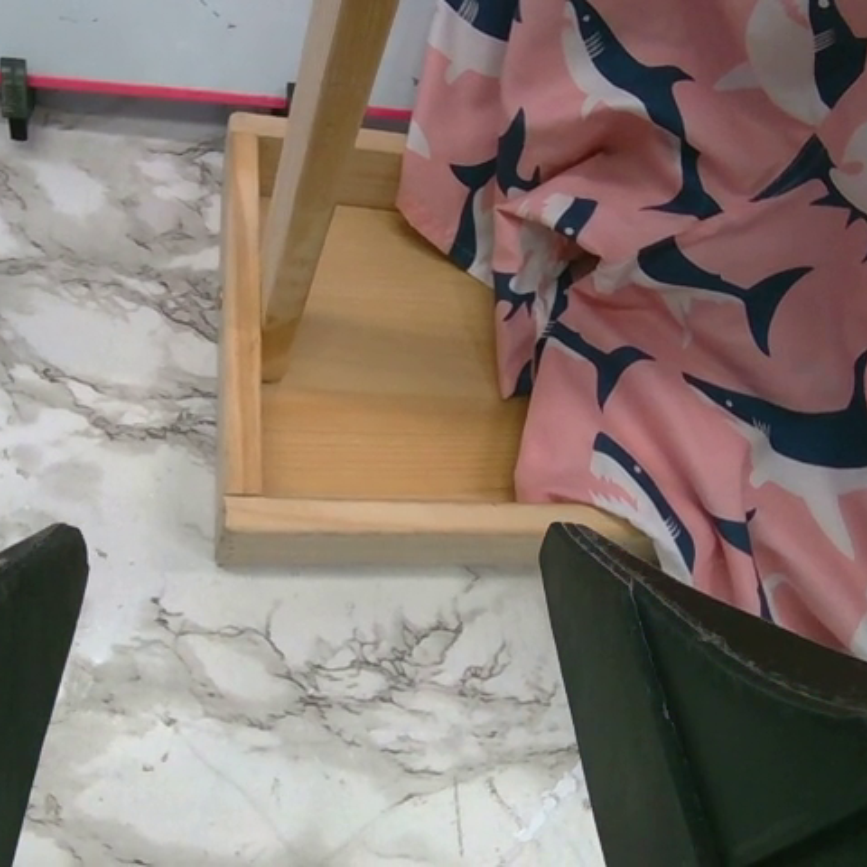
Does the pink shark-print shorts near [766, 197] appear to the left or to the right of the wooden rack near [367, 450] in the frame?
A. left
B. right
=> B
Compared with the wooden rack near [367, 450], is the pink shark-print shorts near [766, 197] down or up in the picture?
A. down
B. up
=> B
